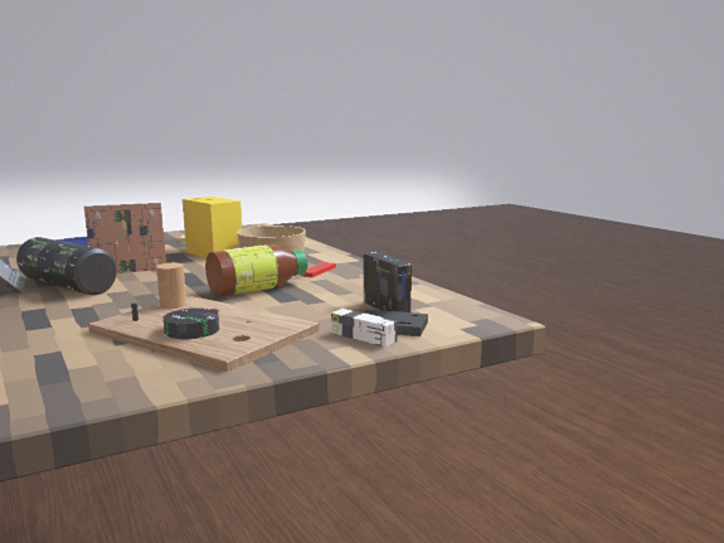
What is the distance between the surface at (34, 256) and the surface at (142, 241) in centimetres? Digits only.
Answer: 13.1
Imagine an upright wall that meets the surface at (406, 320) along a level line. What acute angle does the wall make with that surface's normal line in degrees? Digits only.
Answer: 2
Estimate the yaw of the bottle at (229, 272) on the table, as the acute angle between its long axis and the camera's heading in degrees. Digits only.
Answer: 55
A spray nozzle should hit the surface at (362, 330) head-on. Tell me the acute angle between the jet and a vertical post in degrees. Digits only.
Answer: 90
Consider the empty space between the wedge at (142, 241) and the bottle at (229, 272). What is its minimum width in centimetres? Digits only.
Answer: 13.9
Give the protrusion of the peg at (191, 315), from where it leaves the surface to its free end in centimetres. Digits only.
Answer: 1.4
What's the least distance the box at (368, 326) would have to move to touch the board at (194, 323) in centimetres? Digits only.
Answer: 1.3
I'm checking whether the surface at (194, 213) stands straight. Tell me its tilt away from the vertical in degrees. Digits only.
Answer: 0
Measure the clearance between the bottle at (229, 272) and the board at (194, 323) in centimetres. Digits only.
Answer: 2.7
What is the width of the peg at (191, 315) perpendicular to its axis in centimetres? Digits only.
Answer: 4.9
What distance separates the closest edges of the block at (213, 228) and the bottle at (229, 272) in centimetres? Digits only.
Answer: 15.6
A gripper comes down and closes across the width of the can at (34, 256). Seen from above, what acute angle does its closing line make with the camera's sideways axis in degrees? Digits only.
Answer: 53
